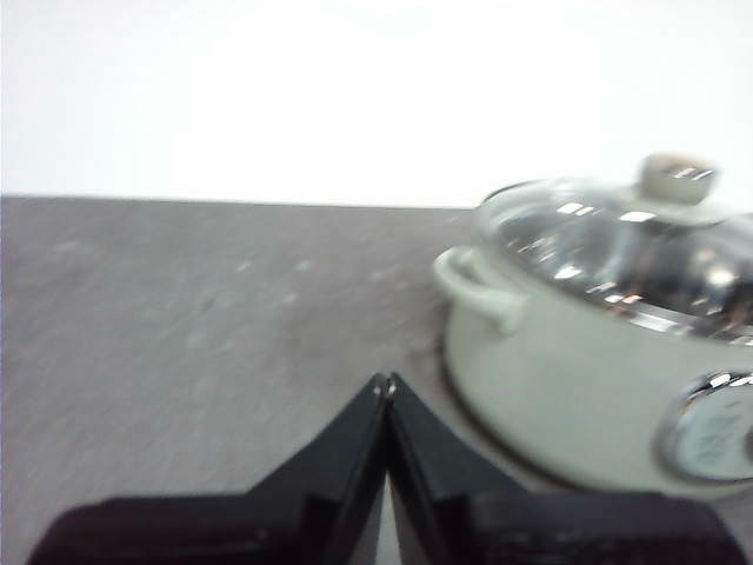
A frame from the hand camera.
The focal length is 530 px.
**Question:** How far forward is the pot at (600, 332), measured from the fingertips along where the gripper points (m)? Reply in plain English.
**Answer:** The forward distance from the fingertips along the approach axis to the pot at (600, 332) is 0.149 meters.

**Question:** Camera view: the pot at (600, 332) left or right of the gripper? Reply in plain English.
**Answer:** In the photo, the pot at (600, 332) is found to the right of the gripper.

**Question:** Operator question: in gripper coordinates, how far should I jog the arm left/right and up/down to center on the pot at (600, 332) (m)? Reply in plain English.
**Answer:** In the tool frame, pointing the fingers straight at the pot at (600, 332) calls for a shift of 0.117 meters to the right and 0.056 meters down.

